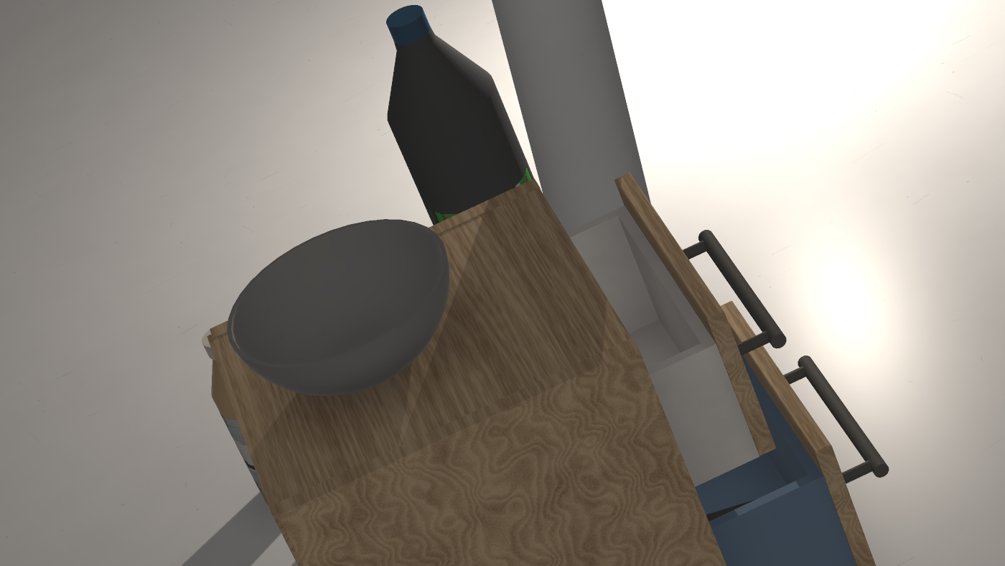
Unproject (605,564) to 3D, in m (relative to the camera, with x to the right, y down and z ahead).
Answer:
(0.067, 0.183, 1.938)

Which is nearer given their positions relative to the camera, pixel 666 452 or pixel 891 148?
pixel 666 452

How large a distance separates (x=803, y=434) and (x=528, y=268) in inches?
8.42

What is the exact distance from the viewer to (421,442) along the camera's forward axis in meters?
1.864

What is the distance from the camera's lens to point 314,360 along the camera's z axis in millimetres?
1972

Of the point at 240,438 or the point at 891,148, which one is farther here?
the point at 891,148

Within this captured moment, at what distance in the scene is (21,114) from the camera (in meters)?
3.070

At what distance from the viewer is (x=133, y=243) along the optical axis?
2.775m

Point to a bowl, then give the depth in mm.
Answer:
(343, 307), 1998 mm

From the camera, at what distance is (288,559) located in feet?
7.536

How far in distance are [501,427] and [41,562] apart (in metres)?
0.671

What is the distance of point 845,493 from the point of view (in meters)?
1.987

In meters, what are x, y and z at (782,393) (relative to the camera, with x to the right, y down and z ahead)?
(0.191, 0.075, 2.028)

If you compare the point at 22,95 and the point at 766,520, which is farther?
the point at 22,95

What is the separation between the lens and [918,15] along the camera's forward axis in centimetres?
261.9

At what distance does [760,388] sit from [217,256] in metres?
0.769

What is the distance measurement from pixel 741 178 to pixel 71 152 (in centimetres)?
78.0

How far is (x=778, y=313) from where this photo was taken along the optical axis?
2.334 metres
